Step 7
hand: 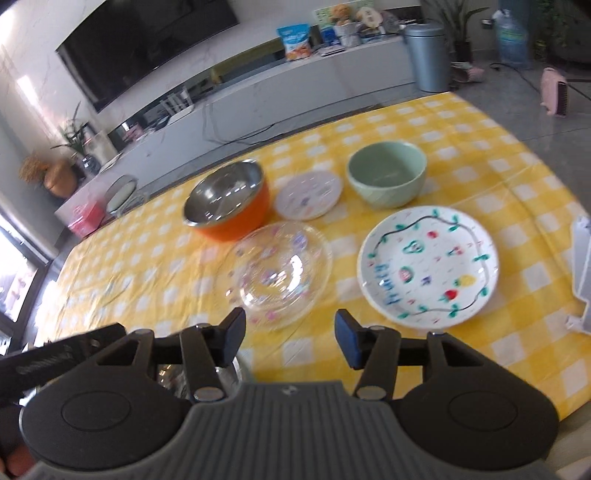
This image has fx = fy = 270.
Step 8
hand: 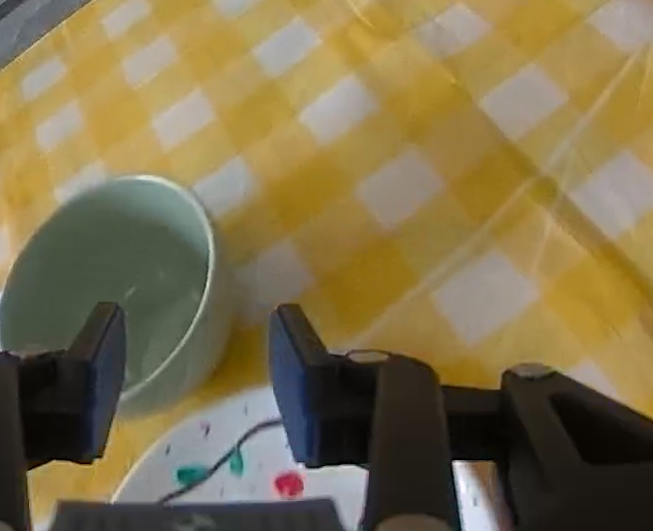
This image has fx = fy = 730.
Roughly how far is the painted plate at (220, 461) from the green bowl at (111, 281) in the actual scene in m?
The estimated distance from the green bowl at (111, 281) to the painted plate at (220, 461) is 0.091 m.
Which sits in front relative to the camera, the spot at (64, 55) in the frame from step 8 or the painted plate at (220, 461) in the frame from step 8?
Checking the spot at (64, 55) in the frame from step 8 against the painted plate at (220, 461) in the frame from step 8, the one with less depth is the painted plate at (220, 461) in the frame from step 8.
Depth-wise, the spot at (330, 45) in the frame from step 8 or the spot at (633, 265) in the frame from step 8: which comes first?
Checking the spot at (330, 45) in the frame from step 8 against the spot at (633, 265) in the frame from step 8, the one with less depth is the spot at (633, 265) in the frame from step 8.
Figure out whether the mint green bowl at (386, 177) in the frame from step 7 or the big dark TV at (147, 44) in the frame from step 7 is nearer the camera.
Of the big dark TV at (147, 44) in the frame from step 7 and the mint green bowl at (386, 177) in the frame from step 7, the camera is closer to the mint green bowl.
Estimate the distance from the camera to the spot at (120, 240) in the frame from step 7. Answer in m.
The distance from the camera to the spot at (120, 240) in the frame from step 7 is 0.554 m.
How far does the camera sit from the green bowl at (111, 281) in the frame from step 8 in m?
The camera depth at the green bowl at (111, 281) in the frame from step 8 is 0.301 m.
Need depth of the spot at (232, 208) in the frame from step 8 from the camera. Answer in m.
From the lens, the spot at (232, 208) in the frame from step 8 is about 0.324 m away.
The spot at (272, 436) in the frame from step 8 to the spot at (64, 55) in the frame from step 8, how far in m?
The vector from the spot at (272, 436) in the frame from step 8 to the spot at (64, 55) in the frame from step 8 has a length of 0.292 m.
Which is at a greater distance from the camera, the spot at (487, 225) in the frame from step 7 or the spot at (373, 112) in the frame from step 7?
Looking at the spot at (487, 225) in the frame from step 7 and the spot at (373, 112) in the frame from step 7, the one further back is the spot at (373, 112) in the frame from step 7.
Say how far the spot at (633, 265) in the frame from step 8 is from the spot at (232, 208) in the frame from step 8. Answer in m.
A string stretched from the spot at (633, 265) in the frame from step 8 to the spot at (232, 208) in the frame from step 8 would measure 0.170 m.
